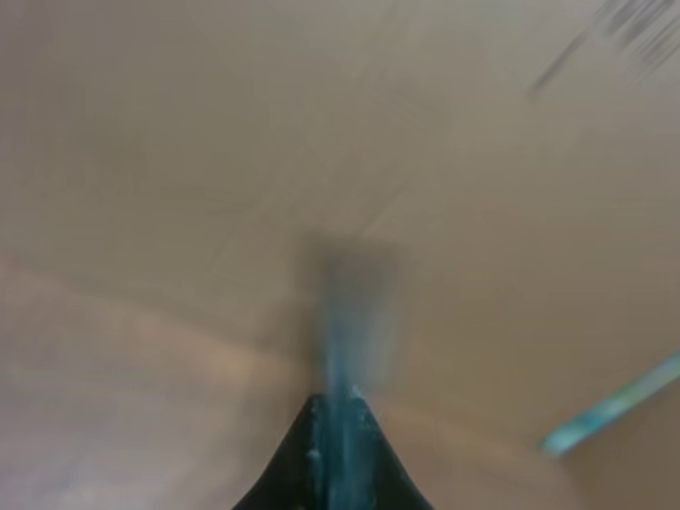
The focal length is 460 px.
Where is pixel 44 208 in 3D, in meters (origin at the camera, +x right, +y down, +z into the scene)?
(-0.348, -0.054, 0.540)

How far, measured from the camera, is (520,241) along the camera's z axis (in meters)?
0.67

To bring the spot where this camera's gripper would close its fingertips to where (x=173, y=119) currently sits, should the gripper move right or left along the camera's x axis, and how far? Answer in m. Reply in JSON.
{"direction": "left", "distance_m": 0.181}

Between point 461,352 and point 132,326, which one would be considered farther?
point 461,352

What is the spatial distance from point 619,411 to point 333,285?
72.2 cm

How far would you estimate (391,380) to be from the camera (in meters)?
0.81

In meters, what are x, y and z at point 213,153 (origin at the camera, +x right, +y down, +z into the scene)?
(-0.146, -0.117, 0.531)

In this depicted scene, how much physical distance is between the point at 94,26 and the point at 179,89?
0.09 meters

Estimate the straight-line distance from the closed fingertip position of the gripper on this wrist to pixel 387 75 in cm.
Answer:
47.4

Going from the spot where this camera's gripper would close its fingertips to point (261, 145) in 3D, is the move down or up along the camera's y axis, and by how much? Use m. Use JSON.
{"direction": "up", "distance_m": 0.161}

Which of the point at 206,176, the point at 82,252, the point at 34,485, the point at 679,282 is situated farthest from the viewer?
the point at 679,282

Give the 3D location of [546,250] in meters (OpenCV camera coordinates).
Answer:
(0.308, -0.007, 0.684)

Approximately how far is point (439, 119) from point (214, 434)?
18.32 inches

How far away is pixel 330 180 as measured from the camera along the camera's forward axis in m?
0.57

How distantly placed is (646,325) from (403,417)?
0.47 m

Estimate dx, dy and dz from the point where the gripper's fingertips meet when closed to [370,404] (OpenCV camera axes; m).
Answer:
(0.051, 0.217, 0.677)

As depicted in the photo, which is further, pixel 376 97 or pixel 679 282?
pixel 679 282

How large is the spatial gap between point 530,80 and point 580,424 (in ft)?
2.60

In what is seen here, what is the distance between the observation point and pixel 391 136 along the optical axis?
54.8 cm

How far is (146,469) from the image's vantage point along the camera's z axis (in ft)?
1.57

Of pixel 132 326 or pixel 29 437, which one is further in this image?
pixel 132 326

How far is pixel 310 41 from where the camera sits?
47.6 centimetres

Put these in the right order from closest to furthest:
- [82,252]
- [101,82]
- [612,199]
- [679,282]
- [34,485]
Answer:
[34,485]
[101,82]
[82,252]
[612,199]
[679,282]

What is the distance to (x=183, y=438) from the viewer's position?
531 millimetres

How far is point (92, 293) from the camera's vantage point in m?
0.60

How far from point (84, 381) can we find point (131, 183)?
0.23m

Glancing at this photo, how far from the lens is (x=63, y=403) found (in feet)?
1.57
